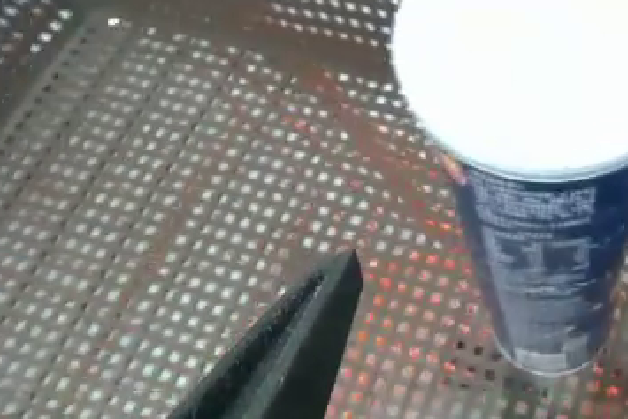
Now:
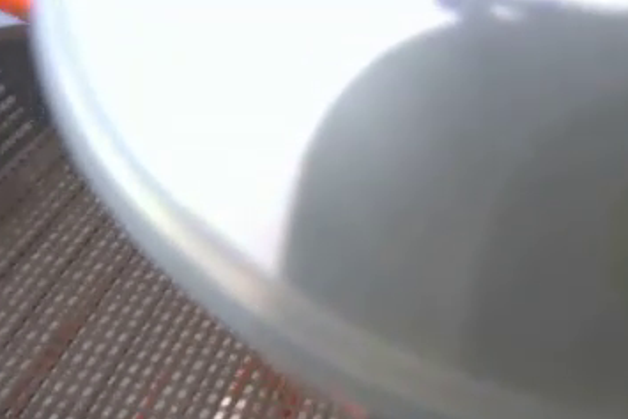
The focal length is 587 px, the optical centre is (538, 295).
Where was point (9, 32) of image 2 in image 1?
out of view
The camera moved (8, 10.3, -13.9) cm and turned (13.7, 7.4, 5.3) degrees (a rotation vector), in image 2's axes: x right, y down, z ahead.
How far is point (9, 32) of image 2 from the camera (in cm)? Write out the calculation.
Same point in image 1: out of view, so can't triangulate
Estimated depth: about 49.7 cm
